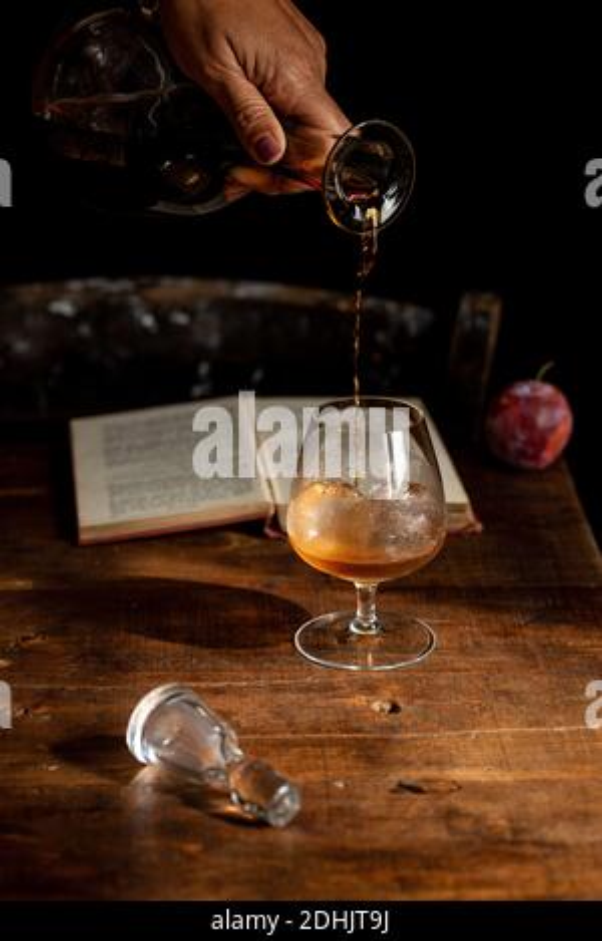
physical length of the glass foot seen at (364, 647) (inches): 2.7
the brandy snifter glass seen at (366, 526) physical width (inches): 2.9
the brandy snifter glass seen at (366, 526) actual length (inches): 5.1
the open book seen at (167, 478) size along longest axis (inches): 8.7
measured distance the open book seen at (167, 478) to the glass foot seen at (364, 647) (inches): 8.8
